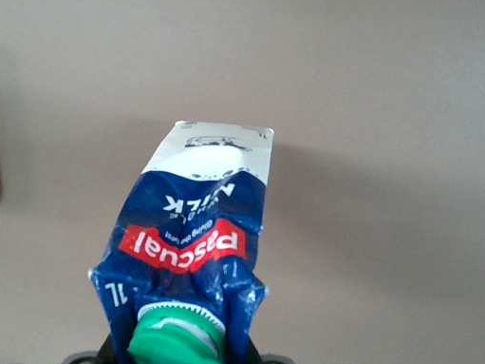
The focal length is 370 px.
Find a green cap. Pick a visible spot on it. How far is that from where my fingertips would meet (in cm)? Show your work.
Where the fingertips would meet: pixel (184, 337), depth ≈ 16.4 cm
Green cap: pixel (177, 344), depth ≈ 11.5 cm
Forward = object depth − fingertip depth = 11.5 − 16.4 = -4.9 cm
Right of the fingertips ≈ 0.1 cm
Down from the fingertips ≈ -1.6 cm
Distance = √(forward² + right² + down²) = √((-4.9)² + 0.1² + (-1.6)²) = 5.2 cm
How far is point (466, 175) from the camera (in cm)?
39.4
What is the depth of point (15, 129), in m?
0.460
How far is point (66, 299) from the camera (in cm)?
53.1
